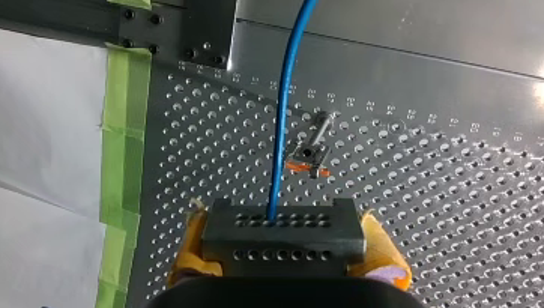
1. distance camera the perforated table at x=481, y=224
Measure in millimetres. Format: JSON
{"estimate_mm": 457}
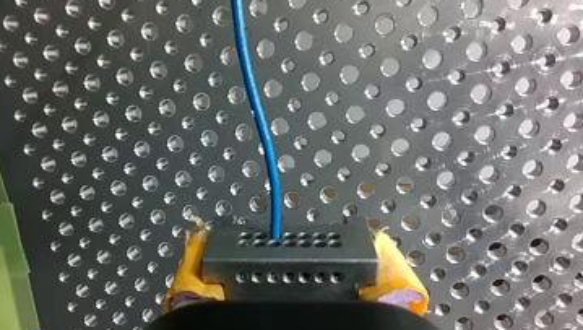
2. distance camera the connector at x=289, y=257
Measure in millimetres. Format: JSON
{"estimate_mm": 111}
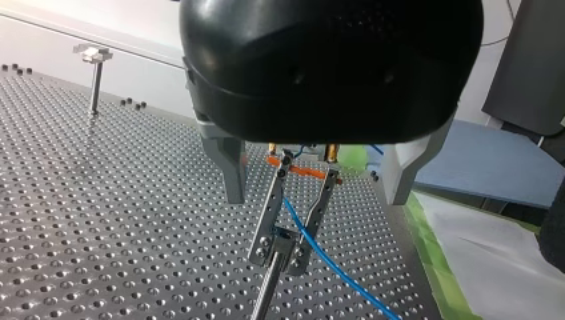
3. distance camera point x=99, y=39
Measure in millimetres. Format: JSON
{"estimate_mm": 1250}
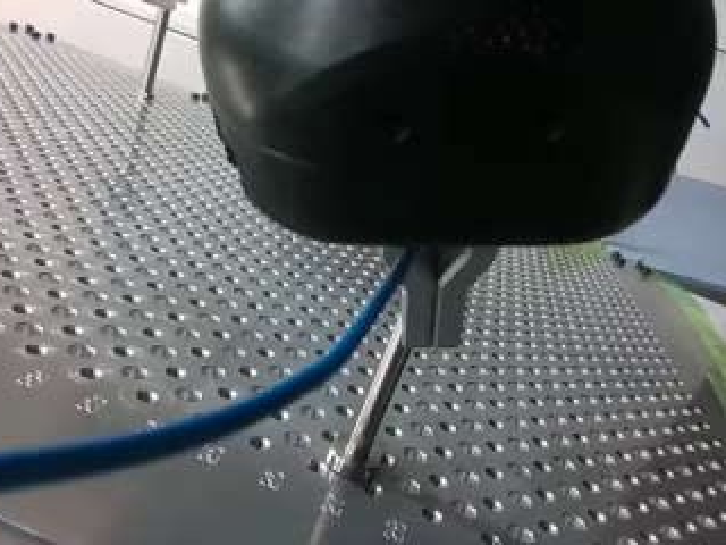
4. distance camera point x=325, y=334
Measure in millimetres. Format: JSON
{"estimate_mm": 318}
